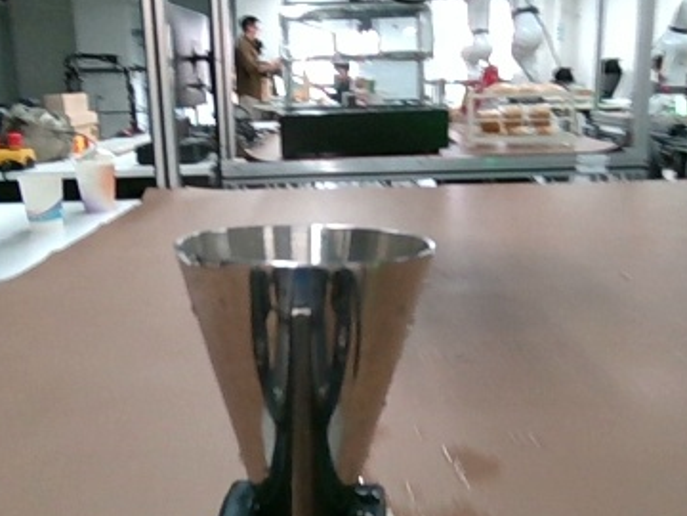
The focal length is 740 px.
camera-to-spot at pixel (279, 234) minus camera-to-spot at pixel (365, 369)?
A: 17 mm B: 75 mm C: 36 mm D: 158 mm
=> C
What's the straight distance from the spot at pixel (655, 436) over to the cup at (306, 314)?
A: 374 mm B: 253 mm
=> A
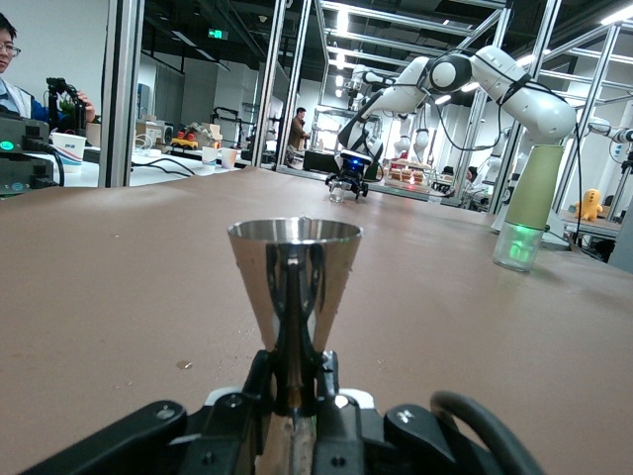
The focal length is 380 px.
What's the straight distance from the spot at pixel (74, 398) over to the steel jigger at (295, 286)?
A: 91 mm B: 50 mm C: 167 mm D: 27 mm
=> C
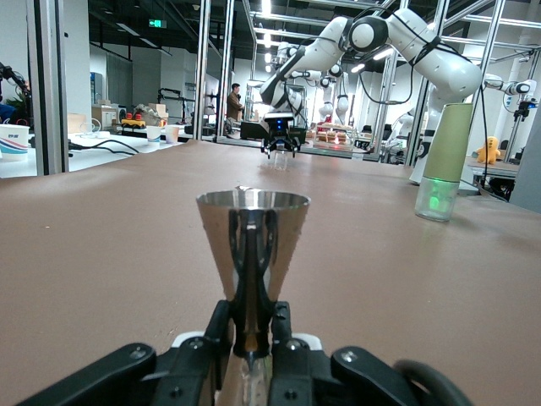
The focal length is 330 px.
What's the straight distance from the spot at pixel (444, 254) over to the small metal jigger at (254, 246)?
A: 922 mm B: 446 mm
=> B
